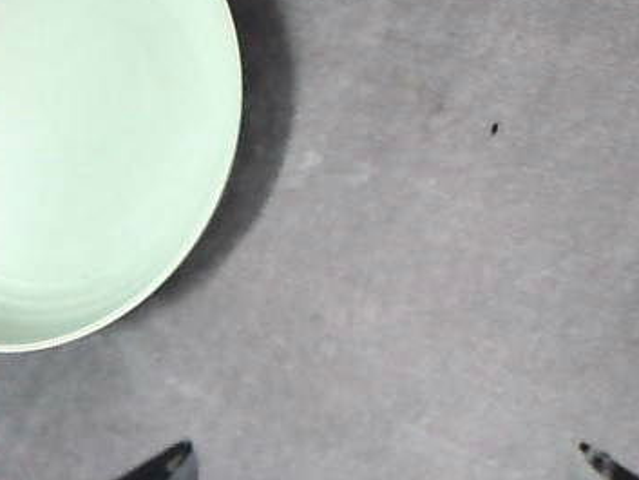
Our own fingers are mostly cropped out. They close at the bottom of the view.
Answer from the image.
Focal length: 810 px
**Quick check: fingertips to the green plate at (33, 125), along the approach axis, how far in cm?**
25.6 centimeters

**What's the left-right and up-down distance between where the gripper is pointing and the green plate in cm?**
left by 16.1 centimeters and up by 1.5 centimeters

